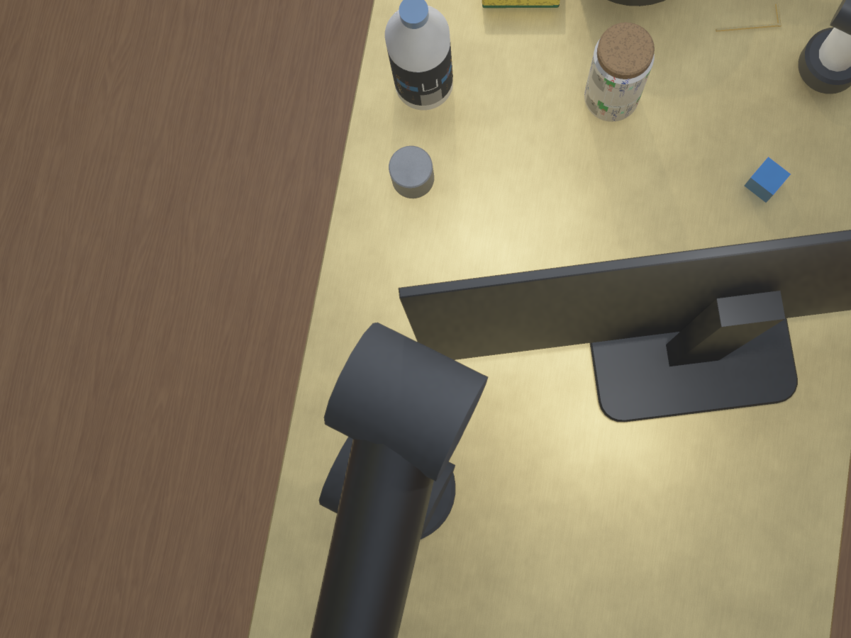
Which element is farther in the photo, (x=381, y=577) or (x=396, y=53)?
(x=396, y=53)

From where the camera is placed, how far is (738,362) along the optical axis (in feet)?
3.921

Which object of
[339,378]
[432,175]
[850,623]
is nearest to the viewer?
[339,378]

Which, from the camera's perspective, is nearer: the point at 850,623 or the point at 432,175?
the point at 432,175

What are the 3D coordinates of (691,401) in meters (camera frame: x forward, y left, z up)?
(1.191, -0.293, -0.091)

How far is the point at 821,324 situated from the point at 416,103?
20.62 inches

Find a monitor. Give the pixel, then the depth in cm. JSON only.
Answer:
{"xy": [652, 303], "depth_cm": 92.9}

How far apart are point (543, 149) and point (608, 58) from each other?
0.527 ft

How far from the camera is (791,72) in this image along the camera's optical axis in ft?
4.132

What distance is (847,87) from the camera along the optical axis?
1.240 meters

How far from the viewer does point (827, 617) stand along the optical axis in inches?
45.41

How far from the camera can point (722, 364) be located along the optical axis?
119.6 centimetres

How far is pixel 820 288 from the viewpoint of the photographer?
0.961 metres

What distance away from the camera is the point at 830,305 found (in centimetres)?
106.7

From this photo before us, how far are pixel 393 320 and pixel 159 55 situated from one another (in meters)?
1.279

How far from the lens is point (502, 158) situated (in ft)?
4.136

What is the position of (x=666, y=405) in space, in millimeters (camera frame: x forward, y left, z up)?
(1191, -266, -95)

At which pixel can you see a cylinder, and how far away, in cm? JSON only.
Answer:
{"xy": [411, 171], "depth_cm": 121.7}

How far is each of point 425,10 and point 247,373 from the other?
1.179 metres
